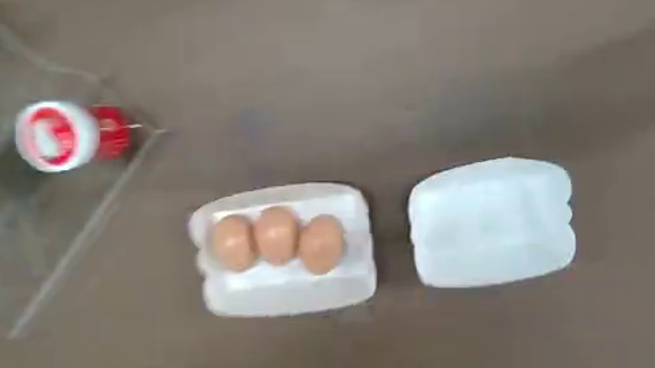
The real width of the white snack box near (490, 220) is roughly 14.6 centimetres.
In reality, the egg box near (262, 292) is 17.4 centimetres wide.
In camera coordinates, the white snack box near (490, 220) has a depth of 47.6 centimetres.
